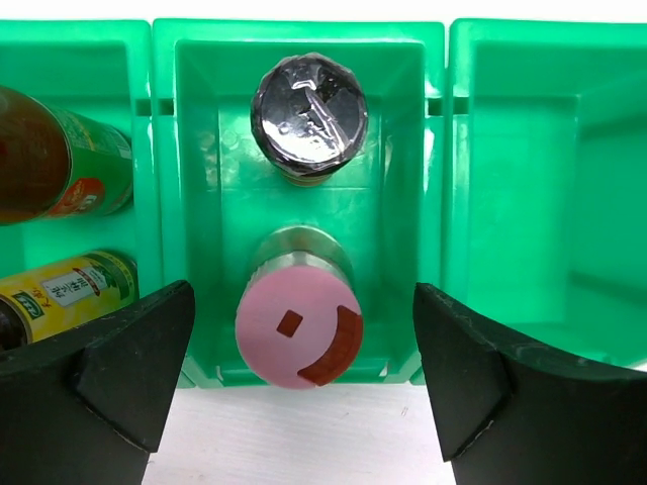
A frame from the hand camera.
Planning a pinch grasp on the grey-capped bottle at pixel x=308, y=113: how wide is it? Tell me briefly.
About 0.041 meters, judging by the image.
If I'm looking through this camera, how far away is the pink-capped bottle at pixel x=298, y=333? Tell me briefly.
0.142 meters.
